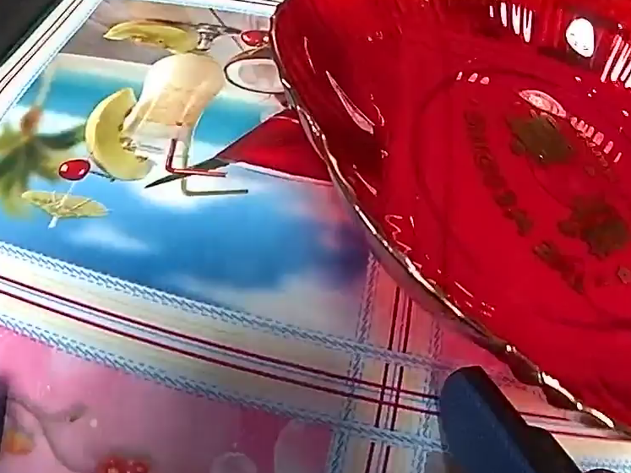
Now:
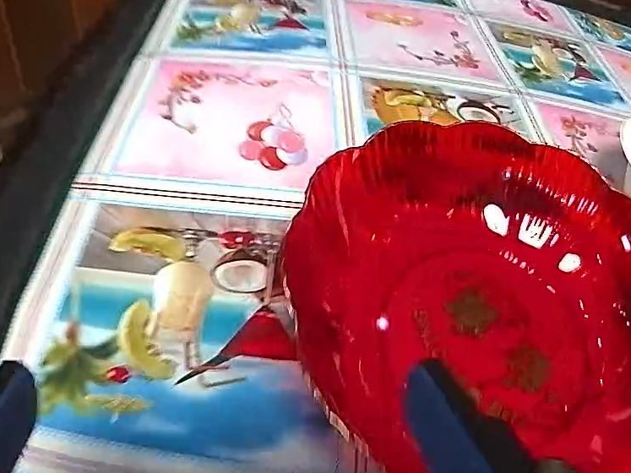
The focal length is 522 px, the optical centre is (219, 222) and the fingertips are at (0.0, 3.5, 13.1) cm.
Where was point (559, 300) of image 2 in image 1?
out of view
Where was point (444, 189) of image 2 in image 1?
out of view
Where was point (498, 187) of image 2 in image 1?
[587, 8]
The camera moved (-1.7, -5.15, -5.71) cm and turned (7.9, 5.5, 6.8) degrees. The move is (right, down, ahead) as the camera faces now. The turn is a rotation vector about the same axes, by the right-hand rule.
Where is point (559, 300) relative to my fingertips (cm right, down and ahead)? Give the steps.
Match in image 1: out of view, so can't triangulate
Depth by eye ≈ 21.5 cm
Right of the camera ≈ 16.8 cm
Down from the camera ≈ 3.9 cm
From the fingertips = (right, down, depth) - fingertips = (16.8, 3.9, 21.5) - (0.0, 3.5, 13.1) = (16.8, 0.4, 8.4) cm
Is that point where the fingertips would close? no
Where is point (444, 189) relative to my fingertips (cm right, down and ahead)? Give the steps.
Match in image 1: out of view, so can't triangulate
Depth by eye ≈ 24.6 cm
Right of the camera ≈ 11.4 cm
Down from the camera ≈ -1.6 cm
From the fingertips = (right, down, depth) - fingertips = (11.4, -1.6, 24.6) - (0.0, 3.5, 13.1) = (11.4, -5.1, 11.5) cm
Is that point where the fingertips would close? no
